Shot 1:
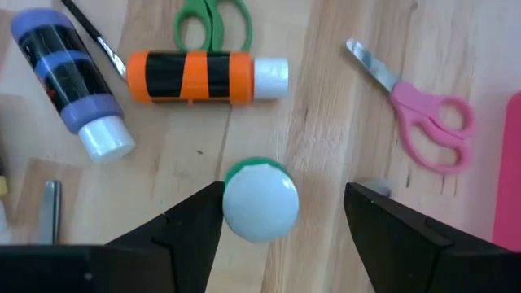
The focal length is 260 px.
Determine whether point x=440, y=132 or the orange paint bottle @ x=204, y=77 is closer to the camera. orange paint bottle @ x=204, y=77
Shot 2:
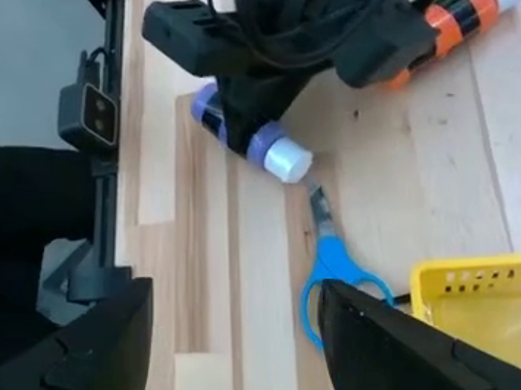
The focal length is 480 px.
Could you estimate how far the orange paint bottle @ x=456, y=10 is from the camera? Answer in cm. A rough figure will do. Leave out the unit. 33
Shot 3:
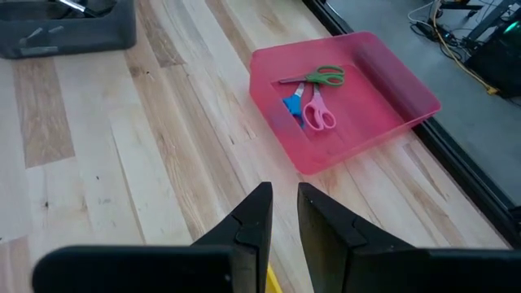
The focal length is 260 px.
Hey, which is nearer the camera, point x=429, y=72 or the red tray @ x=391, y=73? red tray @ x=391, y=73
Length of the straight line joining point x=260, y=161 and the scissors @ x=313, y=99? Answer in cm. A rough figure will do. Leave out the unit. 15
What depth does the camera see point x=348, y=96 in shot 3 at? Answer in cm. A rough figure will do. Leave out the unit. 47
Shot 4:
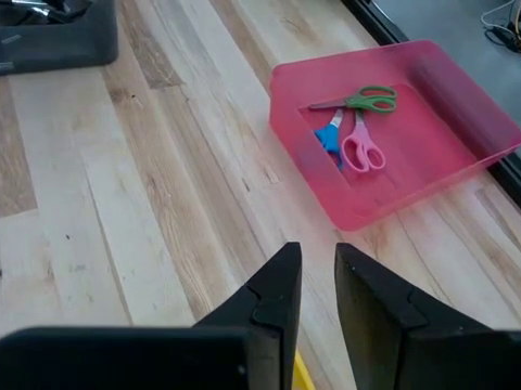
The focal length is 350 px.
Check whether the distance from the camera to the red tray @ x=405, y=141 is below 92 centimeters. Yes
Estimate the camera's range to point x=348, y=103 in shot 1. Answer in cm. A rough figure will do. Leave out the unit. 20
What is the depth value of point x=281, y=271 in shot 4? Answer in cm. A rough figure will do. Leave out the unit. 8
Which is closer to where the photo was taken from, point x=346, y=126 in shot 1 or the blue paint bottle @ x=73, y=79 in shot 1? blue paint bottle @ x=73, y=79 in shot 1
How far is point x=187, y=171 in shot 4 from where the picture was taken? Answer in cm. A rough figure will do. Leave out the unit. 37
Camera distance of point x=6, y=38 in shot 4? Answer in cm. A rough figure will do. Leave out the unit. 36
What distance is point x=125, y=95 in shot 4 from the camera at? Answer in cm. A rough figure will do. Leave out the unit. 40
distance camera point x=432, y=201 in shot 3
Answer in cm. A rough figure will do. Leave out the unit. 40
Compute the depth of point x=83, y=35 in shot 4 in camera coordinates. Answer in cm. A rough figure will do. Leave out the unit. 39
